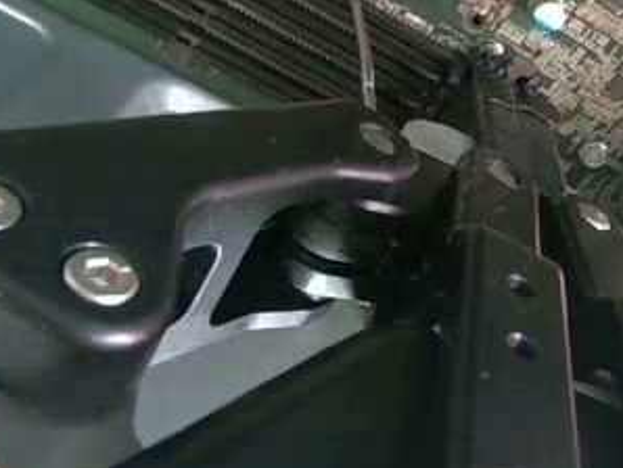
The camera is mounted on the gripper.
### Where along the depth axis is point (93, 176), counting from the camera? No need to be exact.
0.08 meters

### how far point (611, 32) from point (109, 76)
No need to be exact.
0.13 meters

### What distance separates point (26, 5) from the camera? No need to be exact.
0.22 meters

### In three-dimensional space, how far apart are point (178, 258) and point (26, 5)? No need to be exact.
0.17 meters

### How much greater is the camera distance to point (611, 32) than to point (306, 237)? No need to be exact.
0.09 meters

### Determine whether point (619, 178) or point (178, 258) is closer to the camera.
point (178, 258)

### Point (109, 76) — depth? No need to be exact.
0.22 meters

